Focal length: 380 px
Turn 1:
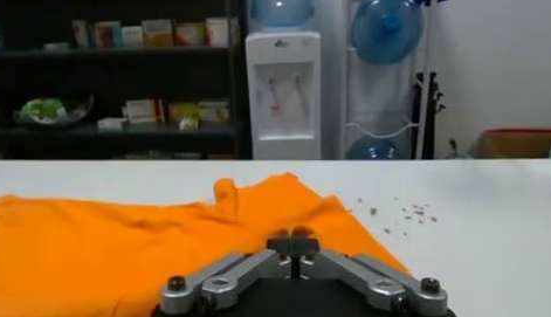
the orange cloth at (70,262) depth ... 41.3 cm.
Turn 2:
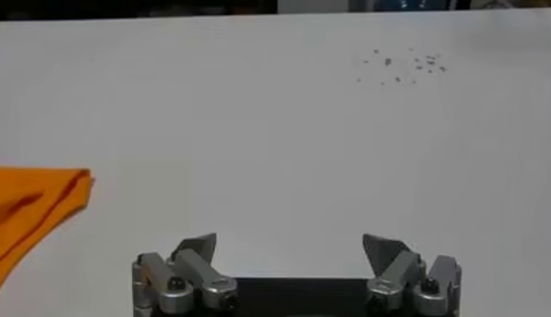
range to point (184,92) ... 51.3 cm.
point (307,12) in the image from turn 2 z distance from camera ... 164.0 cm.
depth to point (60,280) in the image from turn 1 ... 38.7 cm.
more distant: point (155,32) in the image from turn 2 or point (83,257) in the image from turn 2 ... Point (155,32) in the image from turn 2.
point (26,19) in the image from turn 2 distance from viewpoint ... 213.0 cm.
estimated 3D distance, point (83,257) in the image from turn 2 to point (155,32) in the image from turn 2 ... 43.7 cm.
